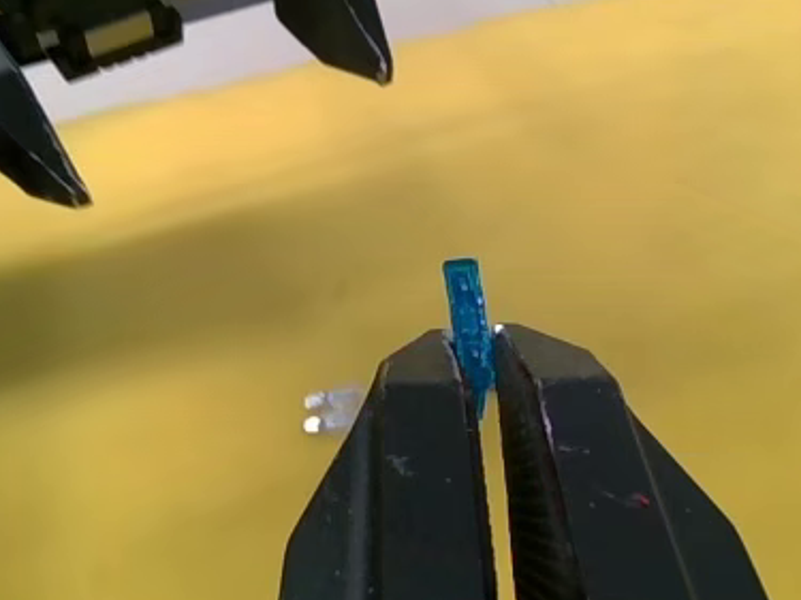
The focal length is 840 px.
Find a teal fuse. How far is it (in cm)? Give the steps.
Position in the image: (464, 321)
Edges: (462, 260), (484, 406)
Apparent size = sqrt((484 - 462)^2 + (406 - 260)^2) = 148 px
True size ≈ 1.9 cm
Depth = focal length * true size / apparent size = 840 * 1.9 / 148 = 10.8 cm
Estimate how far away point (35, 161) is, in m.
0.173
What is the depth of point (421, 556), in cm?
6.1
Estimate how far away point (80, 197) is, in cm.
17.5
